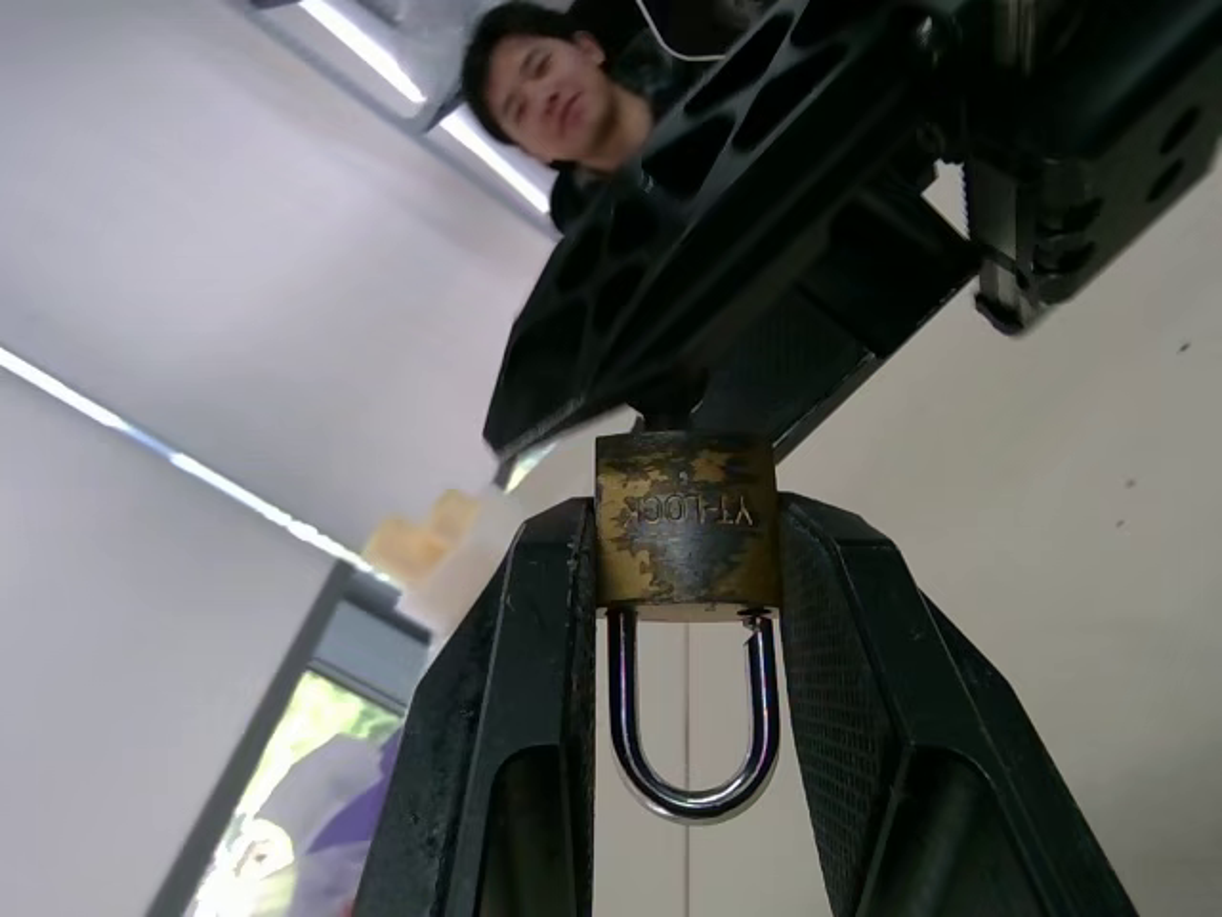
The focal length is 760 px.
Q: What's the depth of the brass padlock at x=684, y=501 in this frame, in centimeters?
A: 9.5 centimeters
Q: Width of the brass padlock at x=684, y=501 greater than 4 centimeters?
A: no
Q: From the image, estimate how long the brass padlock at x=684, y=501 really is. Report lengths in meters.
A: 0.053 meters
